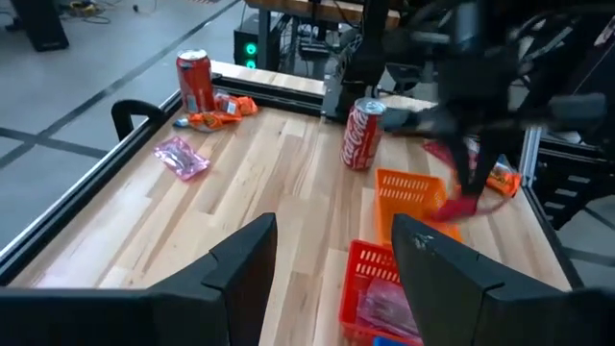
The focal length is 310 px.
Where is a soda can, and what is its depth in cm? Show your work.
Pixel: (363, 133)
Endpoints: (354, 169), (371, 98)
Size in pixels = √((371 - 354)² + (169 - 98)²) = 73 px
Actual size ≈ 13.2 cm
Depth = focal length · actual size / size in pixels = 310 · 13.2 / 73 = 56.1 cm
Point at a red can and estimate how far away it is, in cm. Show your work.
Pixel: (193, 62)
Endpoints: (192, 50), (198, 111)
Size in pixels = √((198 - 192)² + (111 - 50)²) = 61 px
Actual size ≈ 11.9 cm
Depth = focal length · actual size / size in pixels = 310 · 11.9 / 61 = 60.5 cm
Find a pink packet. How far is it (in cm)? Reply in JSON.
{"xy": [174, 152], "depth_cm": 56.5}
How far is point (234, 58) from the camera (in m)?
2.227
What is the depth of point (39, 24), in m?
2.527
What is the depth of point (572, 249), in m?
1.688
